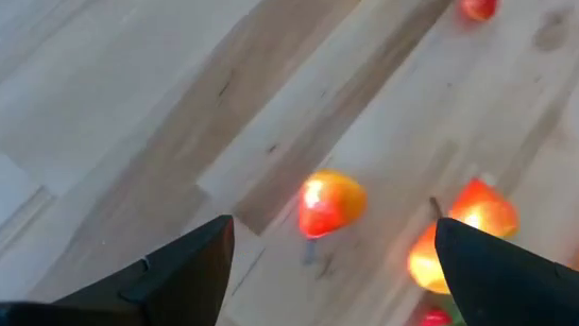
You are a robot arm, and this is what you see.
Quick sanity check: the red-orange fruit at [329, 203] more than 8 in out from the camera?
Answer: no
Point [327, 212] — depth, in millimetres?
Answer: 159
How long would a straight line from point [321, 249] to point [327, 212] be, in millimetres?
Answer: 29
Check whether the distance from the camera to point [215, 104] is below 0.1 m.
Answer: no
